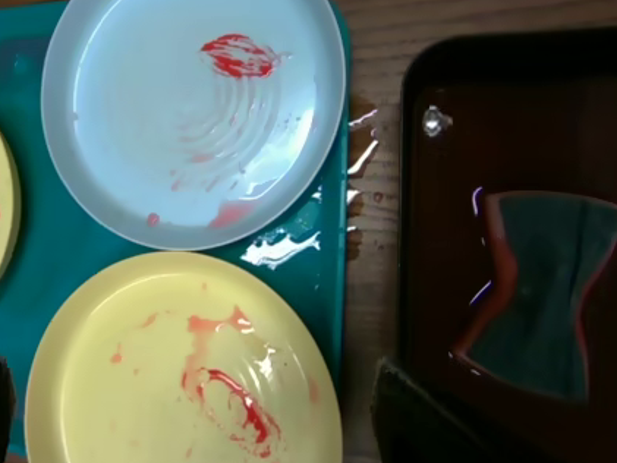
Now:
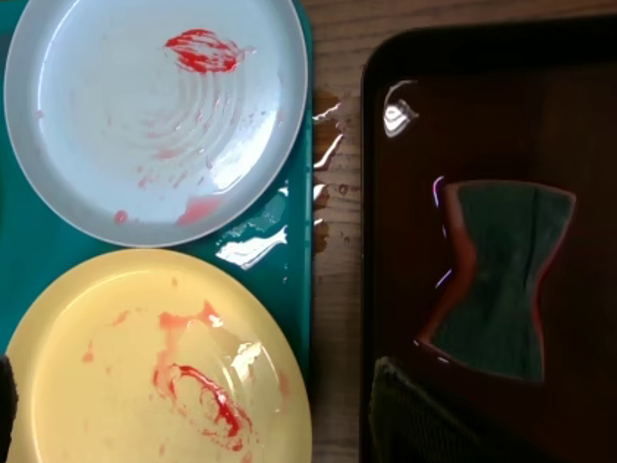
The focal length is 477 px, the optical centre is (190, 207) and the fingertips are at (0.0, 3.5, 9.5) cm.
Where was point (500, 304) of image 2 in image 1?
[542, 319]
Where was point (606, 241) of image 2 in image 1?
out of view
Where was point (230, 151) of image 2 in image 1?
[264, 156]
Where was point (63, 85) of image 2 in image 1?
[99, 88]
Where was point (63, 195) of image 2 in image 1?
[96, 197]
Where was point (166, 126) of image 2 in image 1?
[200, 130]
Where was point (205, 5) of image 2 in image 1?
[243, 8]
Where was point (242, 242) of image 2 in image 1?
[274, 247]
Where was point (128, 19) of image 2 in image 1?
[164, 23]
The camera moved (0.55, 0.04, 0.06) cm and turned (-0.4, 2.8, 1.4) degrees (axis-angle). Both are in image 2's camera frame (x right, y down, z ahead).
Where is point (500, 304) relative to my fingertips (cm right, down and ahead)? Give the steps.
In image 1: (542, 319)
Lens distortion: small
With the camera's turn undone = (542, 319) rotated by (0.4, -2.8, -1.4) degrees = (509, 304)
Disparity in x = 509 - 500 = 9 px, too small to triangulate
Depth by eye ≈ 23.9 cm
Right of the camera ≈ 15.7 cm
Down from the camera ≈ 4.9 cm
From the fingertips = (right, down, depth) - fingertips = (15.7, 4.9, 23.9) - (0.0, 3.5, 9.5) = (15.7, 1.4, 14.4) cm
Between the fingers? no
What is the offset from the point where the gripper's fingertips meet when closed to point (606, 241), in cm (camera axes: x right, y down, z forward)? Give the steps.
In image 1: out of view, so can't triangulate
Depth by eye ≈ 23.2 cm
Right of the camera ≈ 20.5 cm
Down from the camera ≈ 1.6 cm
From the fingertips = (right, down, depth) - fingertips = (20.5, 1.6, 23.2) - (0.0, 3.5, 9.5) = (20.5, -1.9, 13.7) cm
Between the fingers? no
